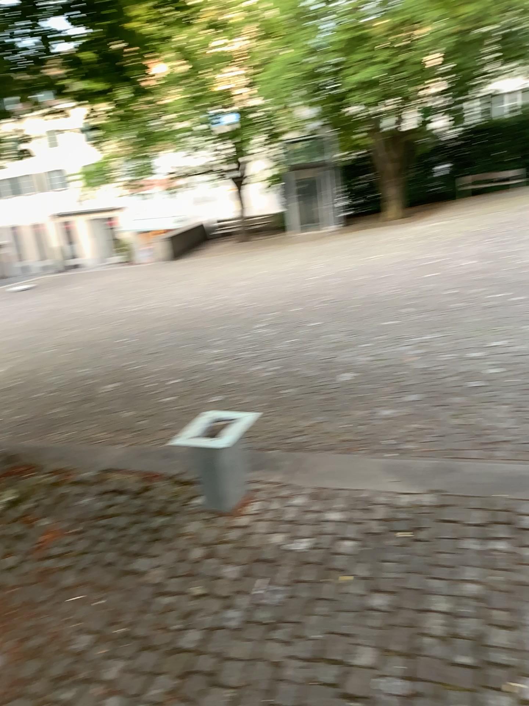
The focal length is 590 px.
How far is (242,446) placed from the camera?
113 inches

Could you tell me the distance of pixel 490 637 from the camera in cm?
191

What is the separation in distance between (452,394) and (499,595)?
7.70 ft

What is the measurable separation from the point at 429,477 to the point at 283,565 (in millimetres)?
944

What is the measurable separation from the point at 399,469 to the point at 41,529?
1833 mm

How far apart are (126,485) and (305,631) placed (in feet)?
4.85

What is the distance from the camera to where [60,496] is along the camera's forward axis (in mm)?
3119

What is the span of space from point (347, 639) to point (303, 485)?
1.11 metres

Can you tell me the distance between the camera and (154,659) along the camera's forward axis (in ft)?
6.64

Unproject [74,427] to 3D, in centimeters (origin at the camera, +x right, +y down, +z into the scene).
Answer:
(-156, 62, 480)

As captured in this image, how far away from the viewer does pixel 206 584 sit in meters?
2.36

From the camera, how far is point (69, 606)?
7.73 ft

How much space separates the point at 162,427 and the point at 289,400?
107 cm

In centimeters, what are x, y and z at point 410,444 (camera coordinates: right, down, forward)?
(89, 57, 360)

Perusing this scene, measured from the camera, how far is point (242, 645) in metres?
2.03

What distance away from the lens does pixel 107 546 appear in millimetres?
2693

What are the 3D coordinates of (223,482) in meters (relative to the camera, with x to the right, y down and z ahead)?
(-0.20, 0.64, 2.83)

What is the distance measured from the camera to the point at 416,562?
231 cm
